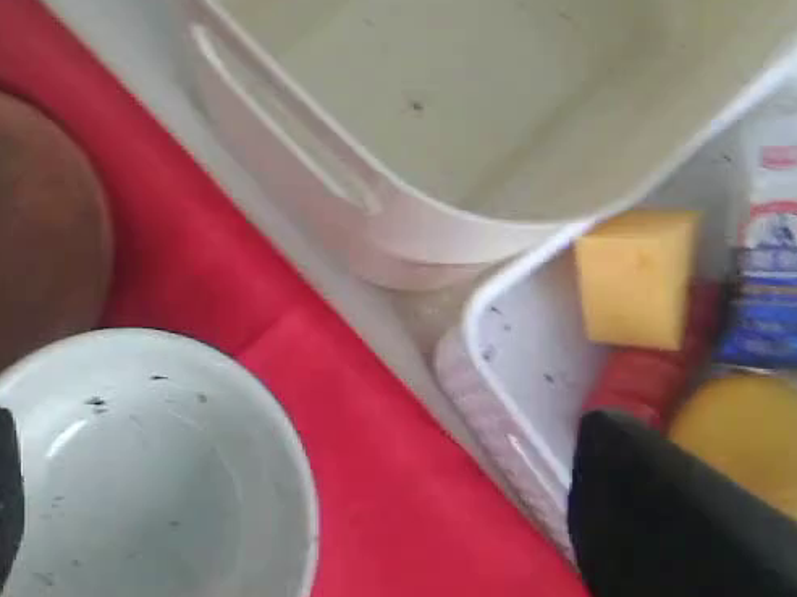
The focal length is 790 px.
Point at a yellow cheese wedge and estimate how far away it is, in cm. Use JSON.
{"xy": [637, 258], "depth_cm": 29.8}
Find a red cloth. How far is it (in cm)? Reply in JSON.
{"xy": [435, 573], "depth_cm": 31.0}
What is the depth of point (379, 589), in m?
0.309
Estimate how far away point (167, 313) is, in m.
0.326
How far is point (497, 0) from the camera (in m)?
0.382
